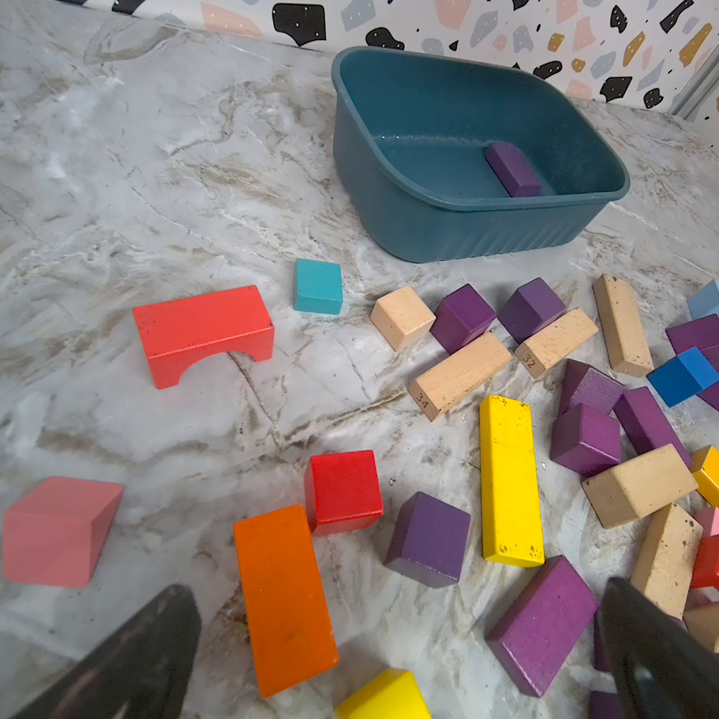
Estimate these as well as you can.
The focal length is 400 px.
With the camera looking straight north, which compass direction, west or east, leads from the purple cube at pixel (532, 640) toward the orange block at pixel (288, 618)?
West.
Does the light blue block at pixel (316, 275) fail to be nearer the lens than the orange block at pixel (288, 618)?
Yes.
If I push the purple cube at pixel (532, 640) from its left side, will it move away from the centre or toward the centre of the photo?
Away from the centre.
